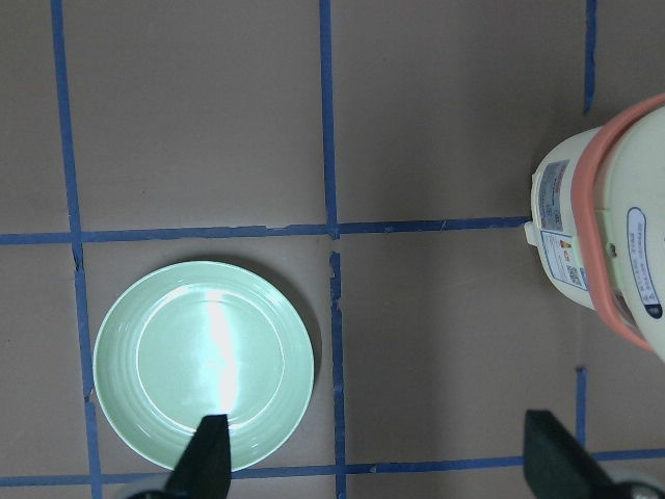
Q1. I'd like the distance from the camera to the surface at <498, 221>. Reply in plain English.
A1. The camera is 46.4 cm from the surface at <498, 221>.

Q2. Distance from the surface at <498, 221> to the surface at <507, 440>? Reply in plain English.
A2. Looks like 22.2 cm.

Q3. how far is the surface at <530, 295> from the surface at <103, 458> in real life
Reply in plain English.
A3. They're about 45.4 cm apart.

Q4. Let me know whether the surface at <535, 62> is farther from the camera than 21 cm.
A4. Yes

